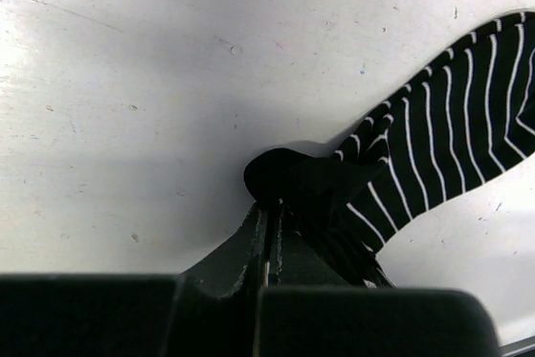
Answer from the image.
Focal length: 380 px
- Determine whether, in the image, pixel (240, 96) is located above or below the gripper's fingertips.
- above
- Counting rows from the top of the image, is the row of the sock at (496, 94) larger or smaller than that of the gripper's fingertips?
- smaller
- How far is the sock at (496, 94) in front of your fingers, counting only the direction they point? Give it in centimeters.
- 6.1 centimeters
